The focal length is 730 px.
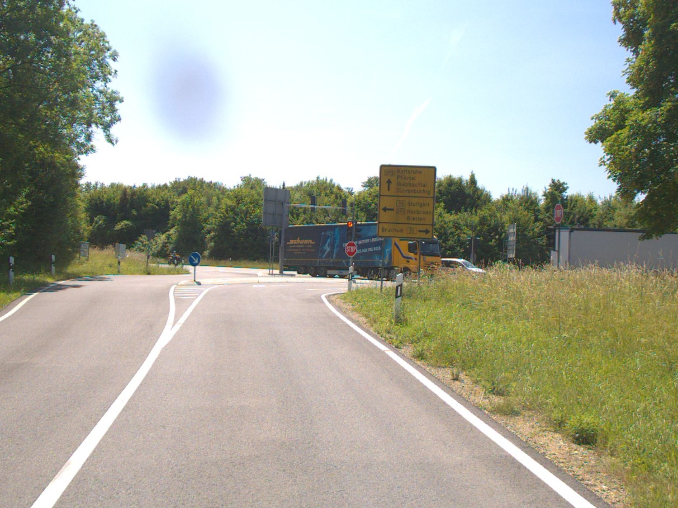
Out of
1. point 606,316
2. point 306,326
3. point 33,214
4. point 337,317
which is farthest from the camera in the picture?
point 33,214

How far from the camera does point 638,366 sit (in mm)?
9838

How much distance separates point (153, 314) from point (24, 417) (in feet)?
31.5

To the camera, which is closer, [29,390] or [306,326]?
[29,390]

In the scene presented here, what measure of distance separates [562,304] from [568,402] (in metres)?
6.78

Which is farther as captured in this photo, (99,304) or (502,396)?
(99,304)

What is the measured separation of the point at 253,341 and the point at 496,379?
4.38m

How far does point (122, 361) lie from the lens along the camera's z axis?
940 cm

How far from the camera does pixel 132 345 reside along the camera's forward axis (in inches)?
427

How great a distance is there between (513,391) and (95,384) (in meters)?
4.45

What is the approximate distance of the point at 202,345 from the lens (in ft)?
36.0

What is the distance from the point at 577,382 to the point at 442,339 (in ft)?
10.9

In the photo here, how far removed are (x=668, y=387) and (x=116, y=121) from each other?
116 feet

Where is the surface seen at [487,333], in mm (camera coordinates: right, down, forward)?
(2566, 1302, 12693)

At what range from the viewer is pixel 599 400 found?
7.25 m

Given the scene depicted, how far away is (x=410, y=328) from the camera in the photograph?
13.2 m

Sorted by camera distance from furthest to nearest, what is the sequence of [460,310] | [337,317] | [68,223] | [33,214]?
[68,223]
[33,214]
[460,310]
[337,317]

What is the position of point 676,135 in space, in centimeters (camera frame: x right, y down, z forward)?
(952, -319, 2078)

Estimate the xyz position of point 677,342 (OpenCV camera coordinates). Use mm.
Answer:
(4526, 1132, 9882)

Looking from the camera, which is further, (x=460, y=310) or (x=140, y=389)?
(x=460, y=310)

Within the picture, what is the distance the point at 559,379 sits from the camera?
8485 millimetres

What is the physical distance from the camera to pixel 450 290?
70.0 feet

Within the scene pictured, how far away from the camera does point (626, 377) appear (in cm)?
931
